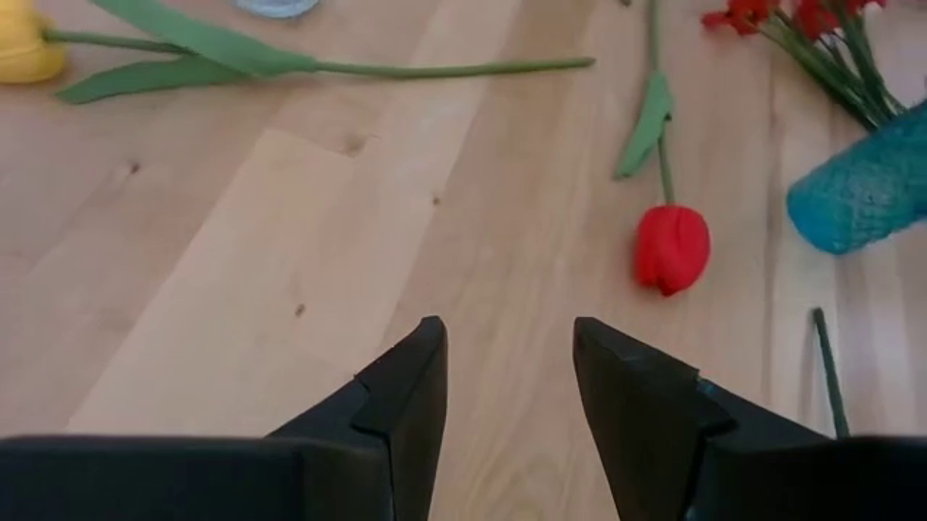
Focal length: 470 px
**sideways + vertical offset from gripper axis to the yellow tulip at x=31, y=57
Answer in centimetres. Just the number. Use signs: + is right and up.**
[-20.4, 7.1]

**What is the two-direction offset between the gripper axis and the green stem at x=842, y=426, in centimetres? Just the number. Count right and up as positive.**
[18.4, -10.5]

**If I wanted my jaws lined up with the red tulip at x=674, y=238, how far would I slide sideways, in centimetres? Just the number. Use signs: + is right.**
9.1

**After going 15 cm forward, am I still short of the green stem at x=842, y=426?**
no

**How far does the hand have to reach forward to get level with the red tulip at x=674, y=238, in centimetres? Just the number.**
12.5

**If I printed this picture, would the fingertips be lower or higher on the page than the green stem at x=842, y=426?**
higher

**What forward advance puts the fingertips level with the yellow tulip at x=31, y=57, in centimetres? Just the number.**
12.8

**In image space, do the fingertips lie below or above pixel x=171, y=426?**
above

